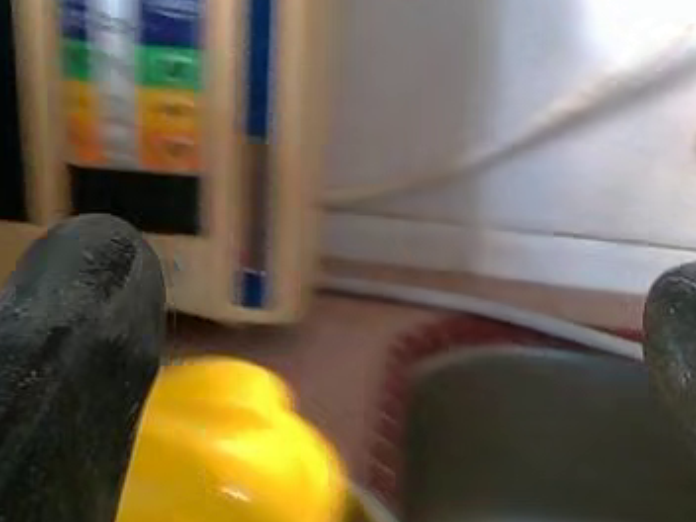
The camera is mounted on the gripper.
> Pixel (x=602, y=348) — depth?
482 mm.
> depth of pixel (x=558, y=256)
557 mm.
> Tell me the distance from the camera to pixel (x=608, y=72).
513 mm.
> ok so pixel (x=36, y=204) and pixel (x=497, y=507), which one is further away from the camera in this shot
Pixel (x=497, y=507).
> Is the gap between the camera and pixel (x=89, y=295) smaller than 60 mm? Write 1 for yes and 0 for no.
0
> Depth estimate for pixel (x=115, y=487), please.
85 mm.
